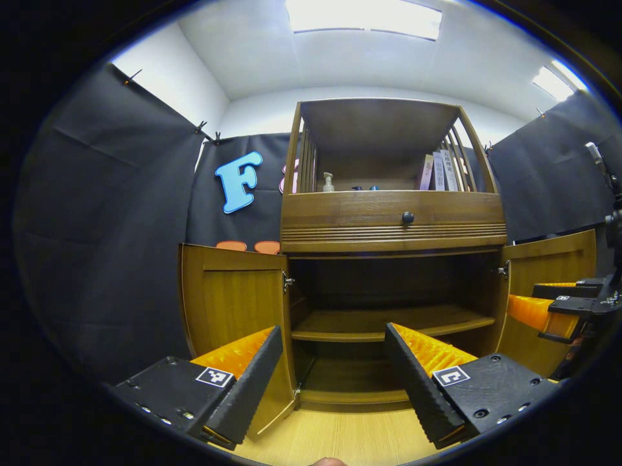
farther from lens, the small bottle @ column 328, row 182 or the surface at column 424, row 268 ... The small bottle @ column 328, row 182.
which farther the surface at column 299, row 179 or the wooden shoe cabinet @ column 393, row 224 ... The surface at column 299, row 179.
camera-to-surface at column 498, row 241 distance ... 33.3cm.
closer: the surface at column 306, row 231 or the surface at column 236, row 331 ... The surface at column 236, row 331.
